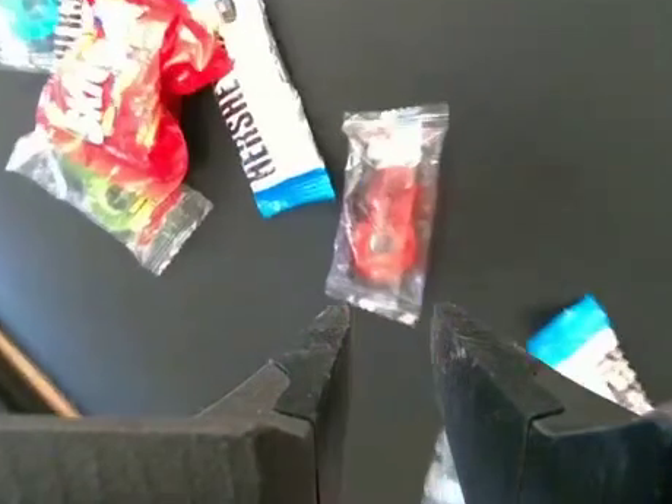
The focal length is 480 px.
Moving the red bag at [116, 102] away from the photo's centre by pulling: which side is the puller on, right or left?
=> left
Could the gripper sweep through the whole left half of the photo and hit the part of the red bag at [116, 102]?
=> yes
